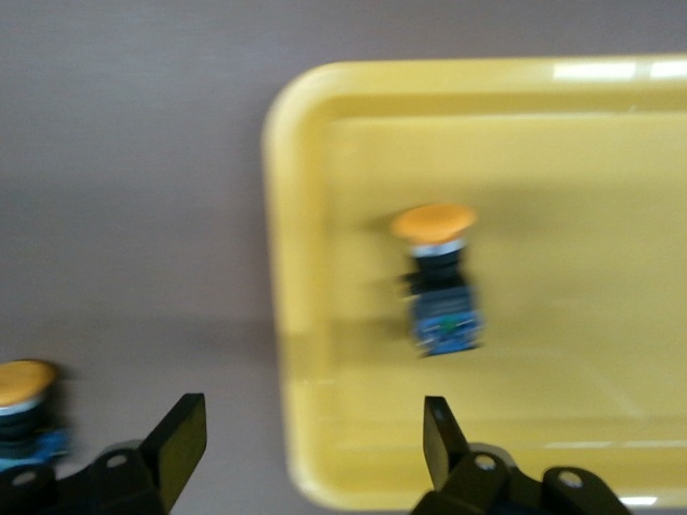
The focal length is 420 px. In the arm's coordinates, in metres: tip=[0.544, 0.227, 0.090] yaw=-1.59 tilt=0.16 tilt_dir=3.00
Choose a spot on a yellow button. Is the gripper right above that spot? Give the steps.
Yellow button: at (433, 224)
Going straight down, the gripper lands at: (329, 316)
Error right in the picture: about 0.054 m
Error up in the picture: about 0.062 m
Picture right, in the arm's axes = (cos(yaw), sin(yaw)) = (cos(-1.59), sin(-1.59)) = (-0.019, -1.000)
Picture up, in the arm's axes = (-sin(yaw), cos(yaw)) = (1.000, -0.019)
Move = error right * picture right + error up * picture up = 0.054 * (-0.019, -1.000) + 0.062 * (1.000, -0.019) = (0.061, -0.055) m
Goal = tip + move = (0.544, 0.227) + (0.061, -0.055) = (0.605, 0.172) m
Distance to move = sqrt(0.061^2 + (-0.055)^2) = 0.082 m
Lined up (within 0.02 m)? 0.082 >= 0.02, so no
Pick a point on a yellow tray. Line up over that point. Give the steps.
Yellow tray: at (564, 150)
Going straight down, the gripper lands at: (329, 316)
Error right in the picture: about 0.128 m
Error up in the picture: about 0.096 m
Picture right, in the arm's axes = (cos(yaw), sin(yaw)) = (cos(-1.59), sin(-1.59)) = (-0.019, -1.000)
Picture up, in the arm's axes = (-sin(yaw), cos(yaw)) = (1.000, -0.019)
Move = error right * picture right + error up * picture up = 0.128 * (-0.019, -1.000) + 0.096 * (1.000, -0.019) = (0.094, -0.130) m
Goal = tip + move = (0.544, 0.227) + (0.094, -0.130) = (0.638, 0.097) m
Distance to move = sqrt(0.094^2 + (-0.130)^2) = 0.160 m
Lined up to begin with (within 0.02 m)? 0.160 >= 0.02, so no
